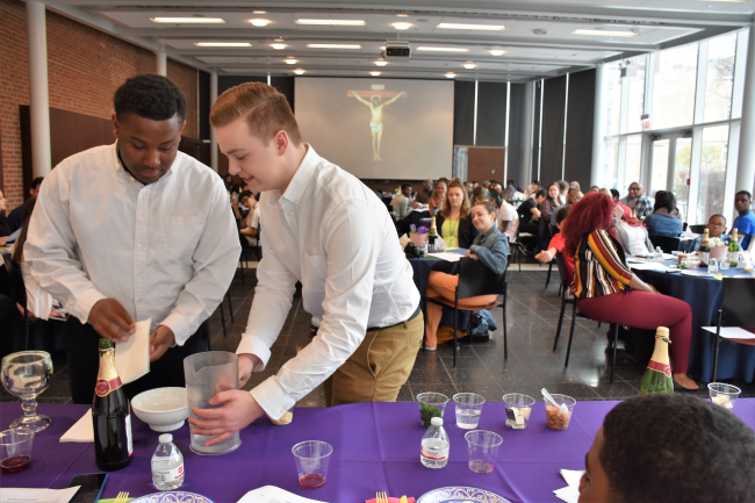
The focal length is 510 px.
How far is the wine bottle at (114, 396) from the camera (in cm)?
117.7
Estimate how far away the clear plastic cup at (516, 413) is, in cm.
144.9
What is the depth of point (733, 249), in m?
4.559
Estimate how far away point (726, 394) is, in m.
1.553
